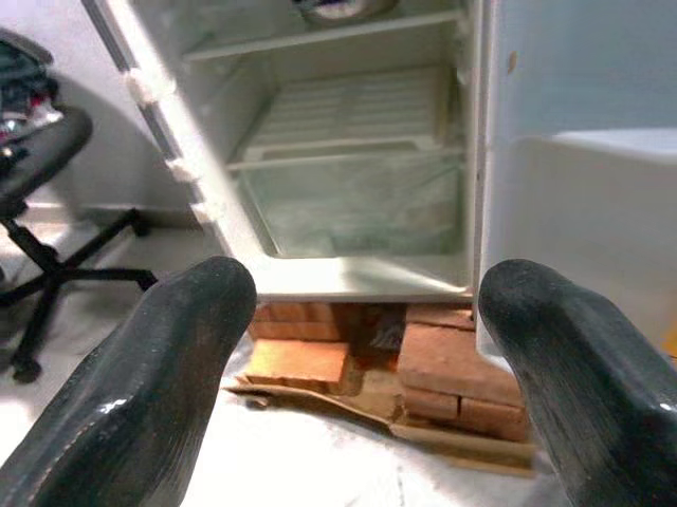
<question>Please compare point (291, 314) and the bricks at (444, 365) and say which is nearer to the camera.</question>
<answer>the bricks at (444, 365)</answer>
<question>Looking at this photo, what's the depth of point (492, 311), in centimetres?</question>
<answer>9.7 cm</answer>
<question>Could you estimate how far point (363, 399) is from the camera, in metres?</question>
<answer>0.891 m</answer>
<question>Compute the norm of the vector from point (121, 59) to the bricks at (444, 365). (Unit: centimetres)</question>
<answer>64.2 cm</answer>
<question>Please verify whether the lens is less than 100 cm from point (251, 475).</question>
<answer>yes</answer>
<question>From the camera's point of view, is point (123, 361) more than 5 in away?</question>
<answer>no</answer>
